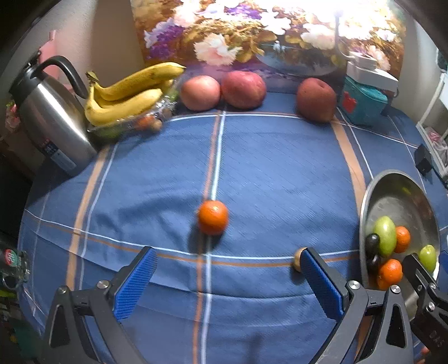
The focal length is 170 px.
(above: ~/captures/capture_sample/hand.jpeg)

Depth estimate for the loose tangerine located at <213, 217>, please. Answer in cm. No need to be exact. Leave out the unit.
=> 17
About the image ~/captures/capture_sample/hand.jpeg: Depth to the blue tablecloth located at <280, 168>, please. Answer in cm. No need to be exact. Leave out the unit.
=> 22
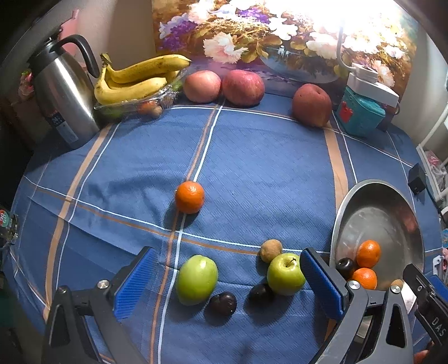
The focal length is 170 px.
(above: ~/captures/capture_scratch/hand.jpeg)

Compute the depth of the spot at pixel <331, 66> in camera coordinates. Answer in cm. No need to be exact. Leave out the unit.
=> 22
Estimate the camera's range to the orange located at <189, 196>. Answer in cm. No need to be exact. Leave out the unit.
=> 18
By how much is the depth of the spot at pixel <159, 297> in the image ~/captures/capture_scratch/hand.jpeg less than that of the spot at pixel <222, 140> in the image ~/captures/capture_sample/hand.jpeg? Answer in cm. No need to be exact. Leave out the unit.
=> 9
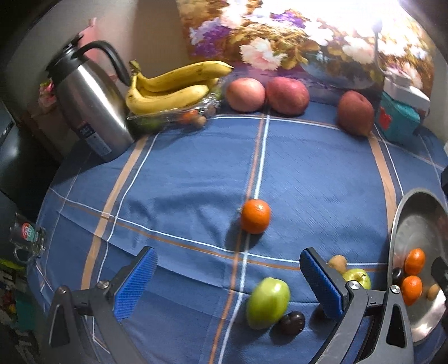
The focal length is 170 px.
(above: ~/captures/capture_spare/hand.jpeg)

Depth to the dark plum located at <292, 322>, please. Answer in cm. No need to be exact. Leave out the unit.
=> 12
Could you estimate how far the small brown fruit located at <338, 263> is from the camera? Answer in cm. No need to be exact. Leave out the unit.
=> 14
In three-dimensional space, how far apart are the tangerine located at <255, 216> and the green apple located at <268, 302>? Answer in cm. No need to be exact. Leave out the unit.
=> 8
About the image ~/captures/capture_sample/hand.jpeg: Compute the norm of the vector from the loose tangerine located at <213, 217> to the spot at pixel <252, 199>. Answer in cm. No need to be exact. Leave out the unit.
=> 6
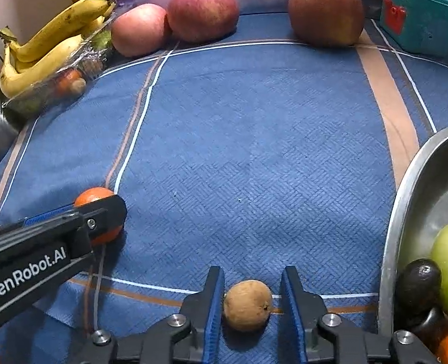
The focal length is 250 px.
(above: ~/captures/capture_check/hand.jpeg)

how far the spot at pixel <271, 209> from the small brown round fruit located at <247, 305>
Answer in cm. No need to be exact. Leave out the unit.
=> 6
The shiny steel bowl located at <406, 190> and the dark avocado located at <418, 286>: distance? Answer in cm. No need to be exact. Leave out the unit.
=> 5
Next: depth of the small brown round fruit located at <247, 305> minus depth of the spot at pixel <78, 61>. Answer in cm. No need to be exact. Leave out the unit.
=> -12
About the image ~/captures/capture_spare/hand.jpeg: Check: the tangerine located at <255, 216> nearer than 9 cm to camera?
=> no
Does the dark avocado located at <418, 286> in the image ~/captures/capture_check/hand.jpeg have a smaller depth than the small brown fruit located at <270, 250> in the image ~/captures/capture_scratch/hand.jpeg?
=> yes
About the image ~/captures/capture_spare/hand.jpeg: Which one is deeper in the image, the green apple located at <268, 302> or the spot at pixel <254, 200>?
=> spot at pixel <254, 200>
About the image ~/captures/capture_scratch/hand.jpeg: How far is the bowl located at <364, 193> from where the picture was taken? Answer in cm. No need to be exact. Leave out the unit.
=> 19
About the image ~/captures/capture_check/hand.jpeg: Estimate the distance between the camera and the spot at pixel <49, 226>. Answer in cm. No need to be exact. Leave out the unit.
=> 9
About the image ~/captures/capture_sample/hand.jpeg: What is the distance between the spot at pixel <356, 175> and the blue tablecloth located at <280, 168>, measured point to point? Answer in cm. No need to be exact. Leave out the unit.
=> 12
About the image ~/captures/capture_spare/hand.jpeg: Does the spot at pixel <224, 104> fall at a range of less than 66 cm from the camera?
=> yes
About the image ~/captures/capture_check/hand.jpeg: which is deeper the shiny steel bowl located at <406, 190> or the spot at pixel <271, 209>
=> spot at pixel <271, 209>
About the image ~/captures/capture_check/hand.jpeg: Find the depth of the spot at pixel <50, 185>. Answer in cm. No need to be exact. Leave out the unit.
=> 20
